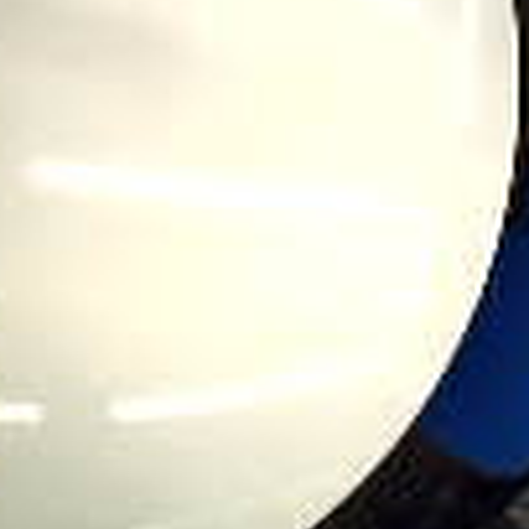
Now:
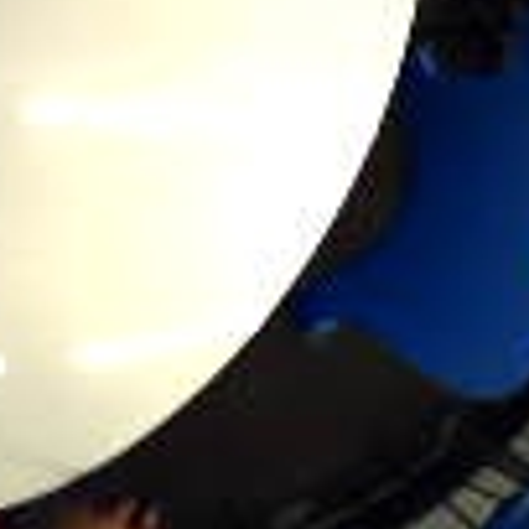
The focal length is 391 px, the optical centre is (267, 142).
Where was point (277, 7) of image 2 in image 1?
[430, 279]
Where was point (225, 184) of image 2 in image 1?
[387, 386]
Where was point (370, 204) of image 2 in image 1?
hidden
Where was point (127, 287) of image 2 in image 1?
[329, 451]
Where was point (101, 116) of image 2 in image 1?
[339, 369]
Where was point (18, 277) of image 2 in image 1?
[277, 460]
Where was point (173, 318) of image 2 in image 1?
[345, 462]
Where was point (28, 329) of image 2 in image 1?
[272, 484]
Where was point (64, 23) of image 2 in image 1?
[330, 323]
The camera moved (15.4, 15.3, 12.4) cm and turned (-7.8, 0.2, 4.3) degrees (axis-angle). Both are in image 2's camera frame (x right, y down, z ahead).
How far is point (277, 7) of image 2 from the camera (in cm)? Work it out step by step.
Same point in image 1: (430, 279)
Lens distortion: too large to triangulate
Depth by eye ~ 23.1 cm
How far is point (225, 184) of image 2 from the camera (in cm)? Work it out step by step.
Same point in image 1: (387, 386)
Lens distortion: too large to triangulate
Depth by eye ~ 22.9 cm
